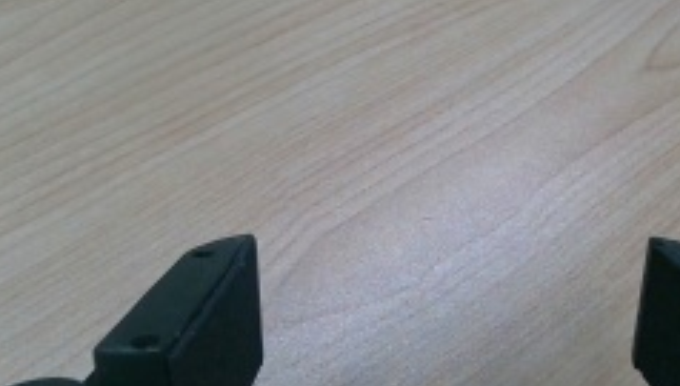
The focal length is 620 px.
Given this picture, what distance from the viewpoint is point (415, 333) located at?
123 millimetres

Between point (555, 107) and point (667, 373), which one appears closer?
point (667, 373)

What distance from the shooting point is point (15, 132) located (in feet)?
0.535

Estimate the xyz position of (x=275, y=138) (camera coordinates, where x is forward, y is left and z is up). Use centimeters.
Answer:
(15.9, 1.6, 1.3)

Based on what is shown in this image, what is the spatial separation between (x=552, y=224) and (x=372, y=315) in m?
0.047

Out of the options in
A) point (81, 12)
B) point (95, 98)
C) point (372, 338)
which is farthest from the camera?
point (81, 12)

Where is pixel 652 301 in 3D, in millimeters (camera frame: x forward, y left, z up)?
(89, -48, -16)

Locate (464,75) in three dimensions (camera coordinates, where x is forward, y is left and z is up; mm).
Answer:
(171, -35, 32)

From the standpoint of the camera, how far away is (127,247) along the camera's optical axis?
0.140m

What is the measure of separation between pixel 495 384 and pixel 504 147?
0.063 m

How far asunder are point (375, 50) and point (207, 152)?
57 millimetres

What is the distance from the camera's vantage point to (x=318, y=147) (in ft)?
0.513

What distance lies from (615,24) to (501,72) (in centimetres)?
4.4

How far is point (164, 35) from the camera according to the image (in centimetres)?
18.6

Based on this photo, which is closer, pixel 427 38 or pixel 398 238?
pixel 398 238

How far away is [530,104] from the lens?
6.44 inches

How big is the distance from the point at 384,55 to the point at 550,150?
54 millimetres

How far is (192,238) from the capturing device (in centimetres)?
14.1

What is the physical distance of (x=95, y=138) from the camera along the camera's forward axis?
161 mm

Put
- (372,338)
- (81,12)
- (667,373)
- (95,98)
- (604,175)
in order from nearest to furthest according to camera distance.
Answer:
(667,373) → (372,338) → (604,175) → (95,98) → (81,12)

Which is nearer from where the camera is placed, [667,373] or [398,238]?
[667,373]

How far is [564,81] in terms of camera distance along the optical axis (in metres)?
0.168
